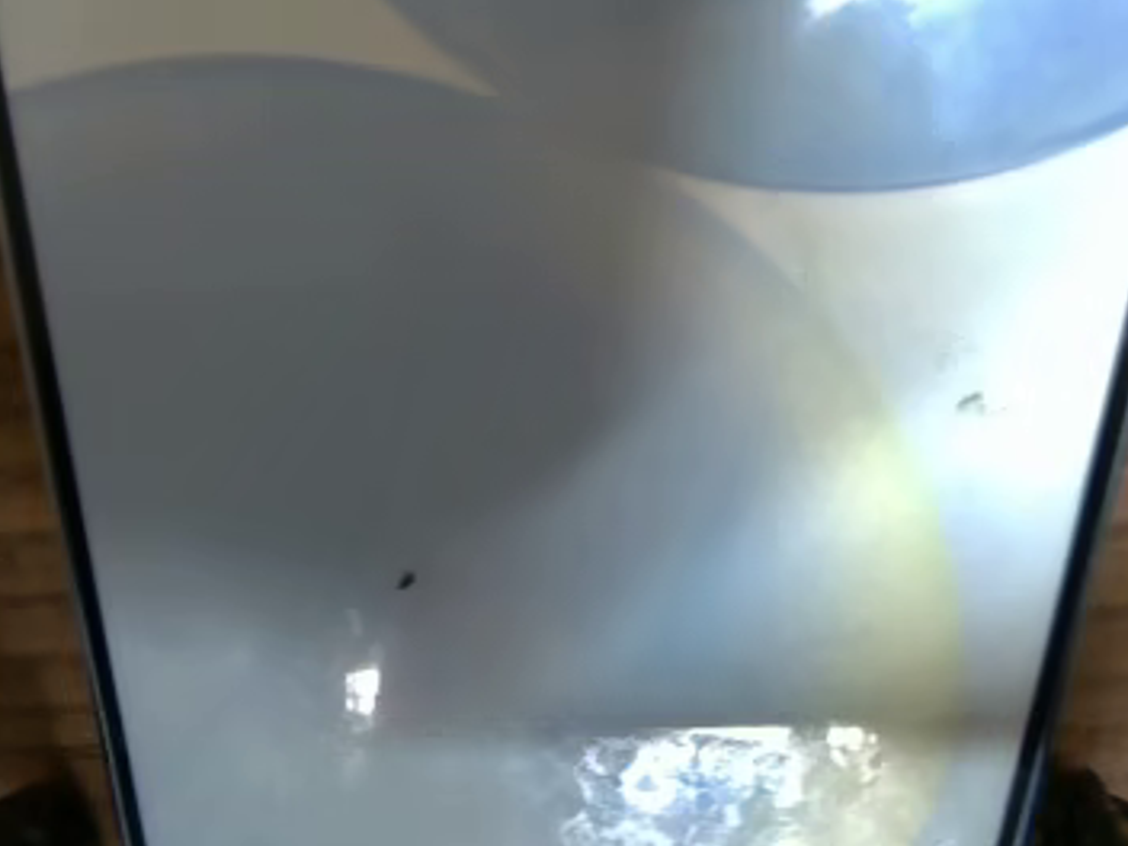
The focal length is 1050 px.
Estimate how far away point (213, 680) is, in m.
0.086
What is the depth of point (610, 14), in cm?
6.5
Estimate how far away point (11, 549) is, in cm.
8.5
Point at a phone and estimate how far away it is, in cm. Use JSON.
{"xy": [591, 222], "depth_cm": 7.1}
